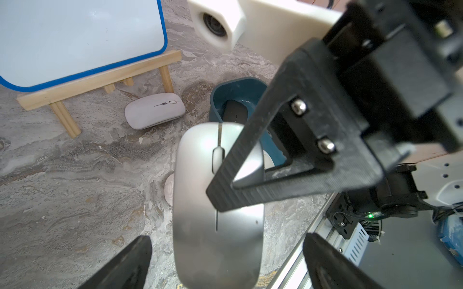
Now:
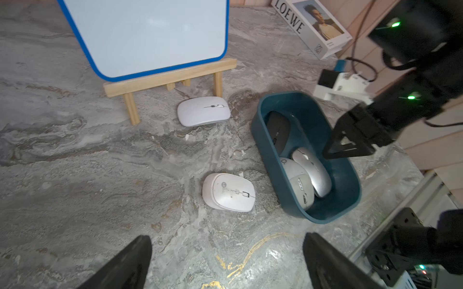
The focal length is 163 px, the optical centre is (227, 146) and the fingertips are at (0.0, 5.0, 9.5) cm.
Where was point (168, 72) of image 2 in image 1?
[101, 73]
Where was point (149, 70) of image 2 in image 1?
[75, 74]
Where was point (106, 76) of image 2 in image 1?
[18, 87]
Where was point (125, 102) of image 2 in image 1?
[55, 113]
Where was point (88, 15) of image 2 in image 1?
out of view
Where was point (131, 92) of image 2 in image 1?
[58, 101]
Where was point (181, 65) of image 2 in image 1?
[115, 63]
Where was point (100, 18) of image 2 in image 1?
out of view
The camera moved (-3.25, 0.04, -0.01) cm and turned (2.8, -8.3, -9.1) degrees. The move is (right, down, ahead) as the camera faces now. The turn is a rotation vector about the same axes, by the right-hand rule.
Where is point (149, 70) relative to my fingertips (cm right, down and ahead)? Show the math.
Same point in image 1: (75, 74)
Lens distortion: small
Without the rotation = (75, 74) rotated by (-2.8, 8.3, 9.1) degrees = (127, 72)
Parallax in x = 127 - 149 = -22 px
Pixels from centre = 127 - 227 = -100 px
Depth = (focal length * move right - pixels from centre * move ahead) / parallax = (163 * (-3.25) - (-100) * (-0.01)) / (-22) = (-529.75 - 1) / (-22) = -530.75 / (-22) = 24.1 cm
Right of the camera ~ -11.6 cm
Down from the camera ~ -10.6 cm
Offset = (right, down, depth) - fingertips = (-11.6, -10.6, 24.1) - (0.0, 5.0, 9.5) = (-11.6, -15.6, 14.6) cm
Between the fingers? no
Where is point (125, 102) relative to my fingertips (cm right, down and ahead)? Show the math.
Same point in image 1: (55, 113)
Lens distortion: small
Without the rotation = (55, 113) rotated by (-2.8, 8.3, 9.1) degrees = (105, 103)
Parallax in x = 105 - 125 = -20 px
Pixels from centre = 105 - 227 = -122 px
Depth = (focal length * move right - pixels from centre * move ahead) / parallax = (163 * (-3.25) - (-122) * (-0.01)) / (-20) = (-529.75 - 1.22) / (-20) = -530.97 / (-20) = 26.5 cm
Right of the camera ~ -16.6 cm
Down from the camera ~ -6.8 cm
Offset = (right, down, depth) - fingertips = (-16.6, -6.8, 26.5) - (0.0, 5.0, 9.5) = (-16.6, -11.8, 17.0) cm
Between the fingers? no
